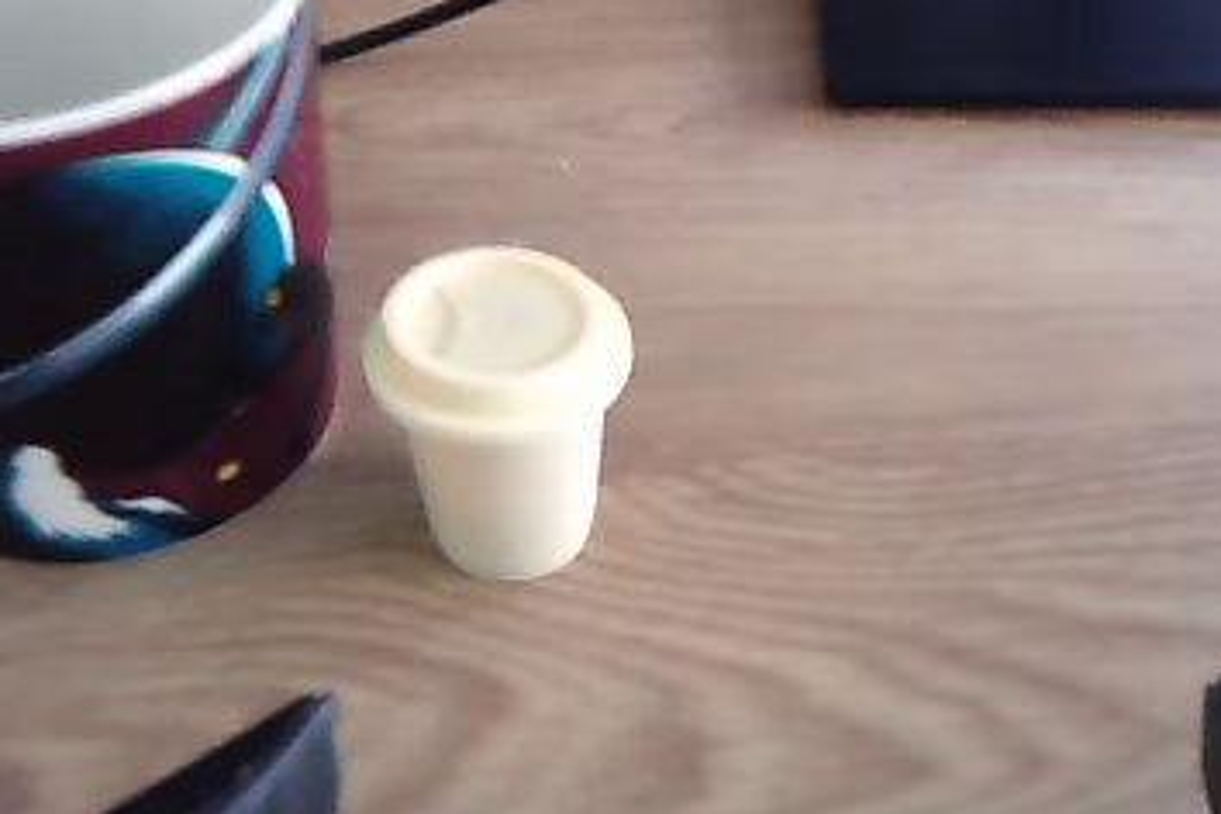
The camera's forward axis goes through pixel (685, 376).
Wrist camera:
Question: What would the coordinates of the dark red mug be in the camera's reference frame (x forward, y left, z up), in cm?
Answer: (19.0, 8.3, 1.9)

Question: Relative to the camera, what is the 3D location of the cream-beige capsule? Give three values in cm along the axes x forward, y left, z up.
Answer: (20.9, 2.5, -0.5)

